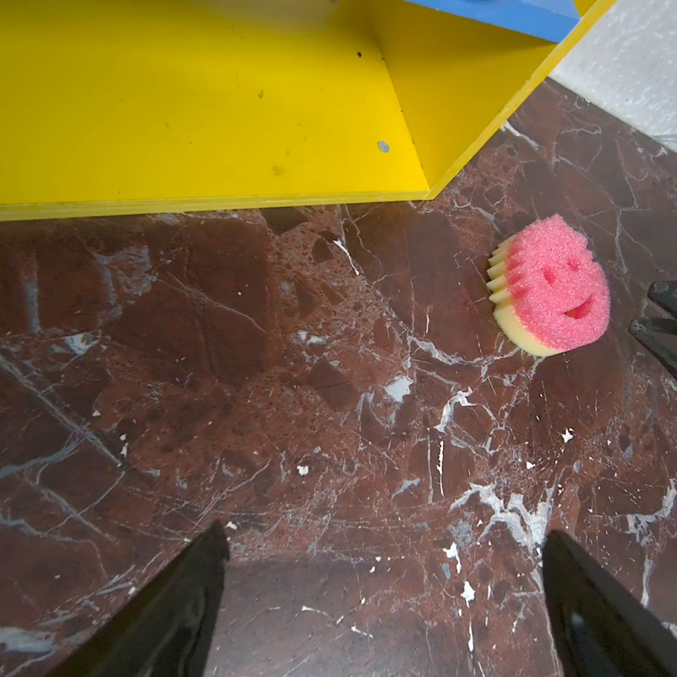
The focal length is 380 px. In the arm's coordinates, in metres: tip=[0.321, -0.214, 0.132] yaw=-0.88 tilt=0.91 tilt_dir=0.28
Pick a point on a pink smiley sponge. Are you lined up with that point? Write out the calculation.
Pink smiley sponge: pixel (555, 299)
Where the gripper would land if lowered straight down: (269, 519)
Error right in the picture ≈ 0.192 m
Error up in the picture ≈ 0.137 m
Picture right, in the arm's axes = (cos(yaw), sin(yaw)) = (cos(-0.88), sin(-0.88)) = (0.637, -0.771)
Picture up, in the arm's axes = (-sin(yaw), cos(yaw)) = (0.771, 0.637)
Move = error right × picture right + error up × picture up = 0.192 × (0.637, -0.771) + 0.137 × (0.771, 0.637) = (0.228, -0.061) m
Goal = tip + move = (0.321, -0.214) + (0.228, -0.061) = (0.549, -0.275) m
Distance to move = √(0.228² + (-0.061)²) = 0.236 m
Lined up (within 0.02 m)? 0.236 ≥ 0.02, so no
